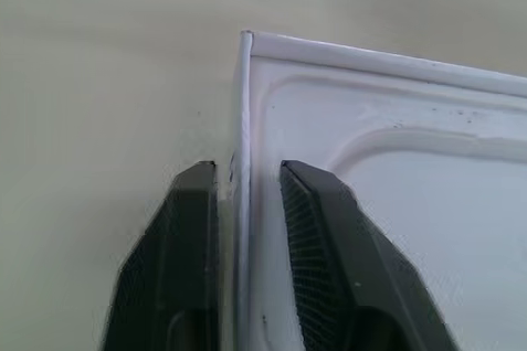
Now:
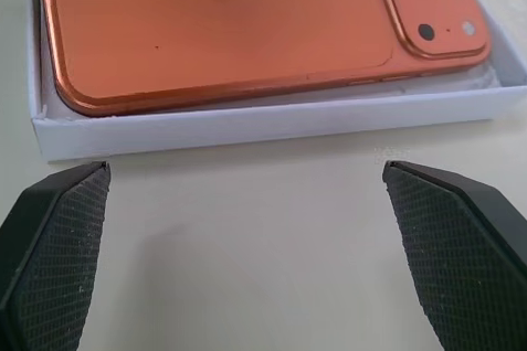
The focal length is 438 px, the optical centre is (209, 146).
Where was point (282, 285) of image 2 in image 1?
out of view
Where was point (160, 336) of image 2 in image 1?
out of view
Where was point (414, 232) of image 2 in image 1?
on the gripper
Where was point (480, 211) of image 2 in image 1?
on the gripper
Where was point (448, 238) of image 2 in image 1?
on the gripper
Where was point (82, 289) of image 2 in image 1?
on the gripper
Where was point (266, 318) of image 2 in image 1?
out of view
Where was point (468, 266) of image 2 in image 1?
on the gripper
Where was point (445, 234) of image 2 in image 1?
on the gripper
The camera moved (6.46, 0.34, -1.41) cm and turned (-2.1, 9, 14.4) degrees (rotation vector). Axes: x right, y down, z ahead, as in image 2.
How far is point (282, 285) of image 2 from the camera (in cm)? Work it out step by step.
In image 1: out of view, so can't triangulate
Depth ≈ 12.4 cm
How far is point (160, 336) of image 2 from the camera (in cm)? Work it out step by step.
In image 1: out of view, so can't triangulate
Depth ≈ 10.8 cm
